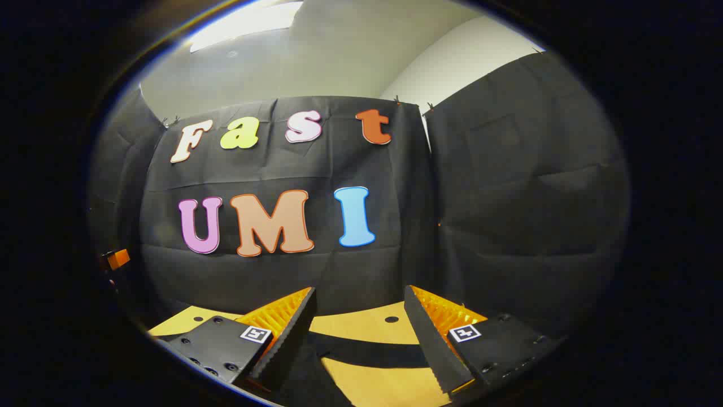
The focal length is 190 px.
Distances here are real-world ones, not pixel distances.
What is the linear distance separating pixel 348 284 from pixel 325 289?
4.33 inches

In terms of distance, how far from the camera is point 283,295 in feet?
2.413

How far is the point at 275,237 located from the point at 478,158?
3.422 feet

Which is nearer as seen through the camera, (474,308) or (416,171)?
(474,308)

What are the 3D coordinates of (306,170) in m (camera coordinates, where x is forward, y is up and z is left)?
(0.847, 0.279, 0.242)

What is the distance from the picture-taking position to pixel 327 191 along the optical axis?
2.823 feet

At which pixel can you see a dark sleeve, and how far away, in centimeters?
(367,349), 42.8 centimeters

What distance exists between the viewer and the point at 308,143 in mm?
874

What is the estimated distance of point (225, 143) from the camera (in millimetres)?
746

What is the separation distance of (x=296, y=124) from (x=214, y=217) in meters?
0.706

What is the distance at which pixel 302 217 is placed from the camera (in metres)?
0.817

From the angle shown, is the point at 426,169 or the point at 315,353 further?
the point at 426,169

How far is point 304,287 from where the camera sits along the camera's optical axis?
76.6 centimetres

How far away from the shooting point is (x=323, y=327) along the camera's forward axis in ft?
1.968

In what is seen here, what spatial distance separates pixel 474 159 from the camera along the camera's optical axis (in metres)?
0.739

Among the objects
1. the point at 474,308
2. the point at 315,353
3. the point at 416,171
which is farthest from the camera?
the point at 416,171

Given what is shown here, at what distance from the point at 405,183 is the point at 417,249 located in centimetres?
38.6

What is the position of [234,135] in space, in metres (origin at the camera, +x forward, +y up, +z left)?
(0.766, 0.539, 0.680)
